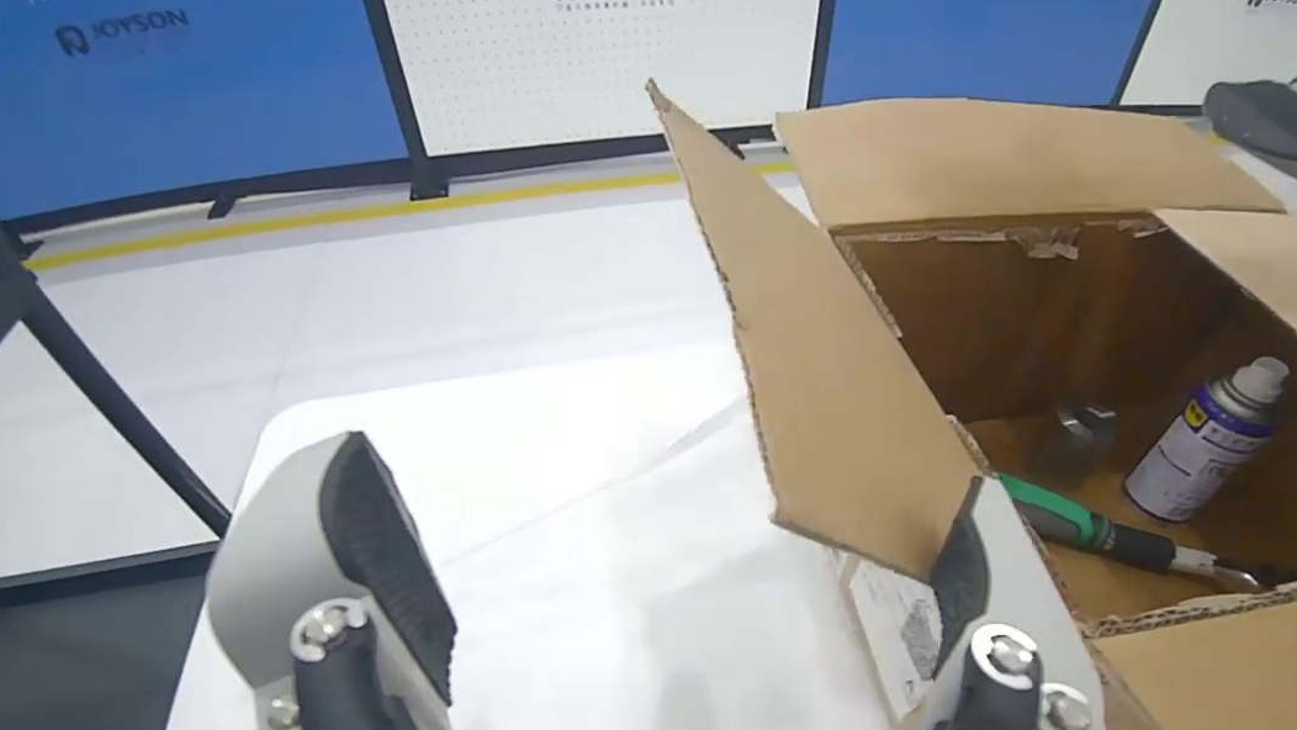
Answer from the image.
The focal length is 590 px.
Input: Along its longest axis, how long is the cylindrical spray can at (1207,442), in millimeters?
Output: 113
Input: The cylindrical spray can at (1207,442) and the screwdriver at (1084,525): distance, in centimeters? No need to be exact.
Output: 8
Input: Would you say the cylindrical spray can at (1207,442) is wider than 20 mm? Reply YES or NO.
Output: YES
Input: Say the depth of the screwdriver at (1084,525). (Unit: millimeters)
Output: 343
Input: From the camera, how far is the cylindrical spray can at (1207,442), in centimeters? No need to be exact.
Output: 32
